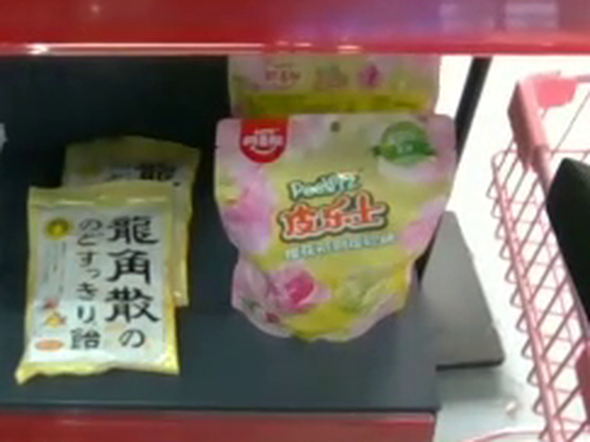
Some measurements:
<question>Please work out how wide the yellow packet @ (98, 282) is. (Unit: inches)</question>
<answer>4.8 inches</answer>
<question>what is distance of the yellow packet @ (98, 282) to the camera
(Unit: inches)</question>
<answer>27.4 inches</answer>
